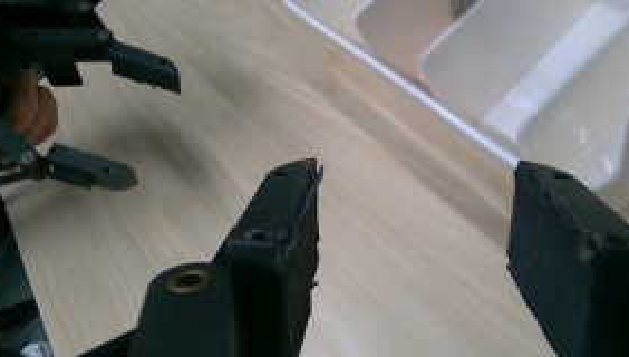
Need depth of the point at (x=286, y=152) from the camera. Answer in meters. Depth: 0.300m.
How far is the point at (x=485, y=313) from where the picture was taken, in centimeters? Around 20.1cm.
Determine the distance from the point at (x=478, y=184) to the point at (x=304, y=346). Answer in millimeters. The distance is about 114mm.
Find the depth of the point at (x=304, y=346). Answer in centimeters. 23.7cm from the camera.
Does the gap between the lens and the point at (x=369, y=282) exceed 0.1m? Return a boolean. true
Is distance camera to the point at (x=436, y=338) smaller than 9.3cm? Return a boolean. false
